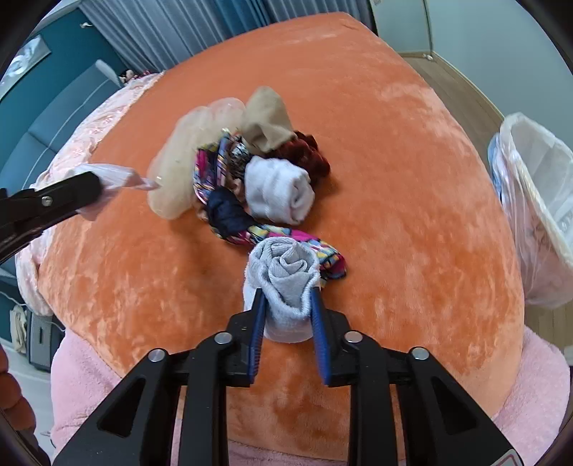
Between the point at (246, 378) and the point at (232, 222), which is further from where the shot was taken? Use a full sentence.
Looking at the point at (232, 222) and the point at (246, 378), the one further back is the point at (232, 222).
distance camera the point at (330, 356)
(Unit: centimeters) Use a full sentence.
Judging by eye, the point at (330, 356) is 7.1 cm from the camera.
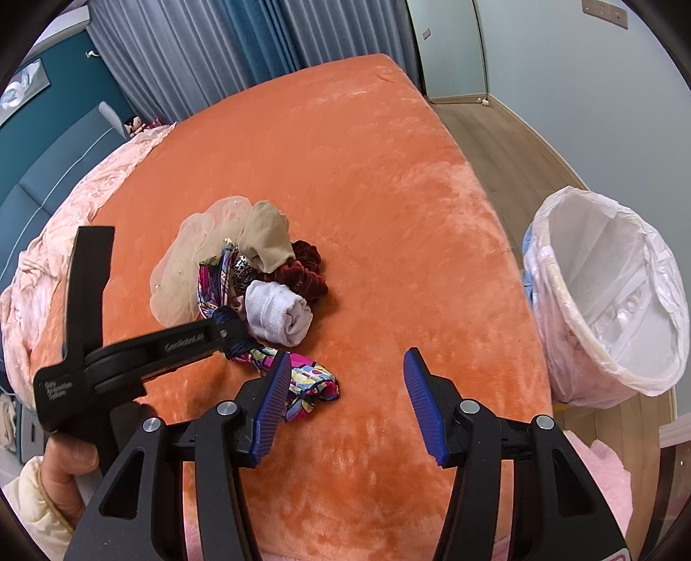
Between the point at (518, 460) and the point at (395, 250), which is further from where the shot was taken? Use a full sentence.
Looking at the point at (395, 250) and the point at (518, 460), the one further back is the point at (395, 250).
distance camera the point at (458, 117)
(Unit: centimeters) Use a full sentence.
Judging by eye, the point at (458, 117) is 134.3 cm from the camera.
